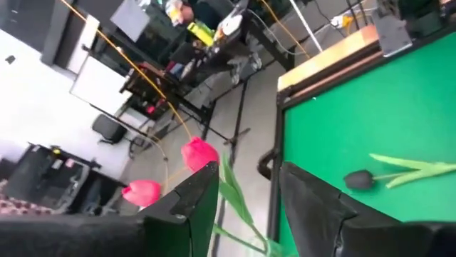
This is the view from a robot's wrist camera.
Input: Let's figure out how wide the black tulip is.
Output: Something like 32 mm.
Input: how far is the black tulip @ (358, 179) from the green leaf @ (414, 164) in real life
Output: That's roughly 85 mm.
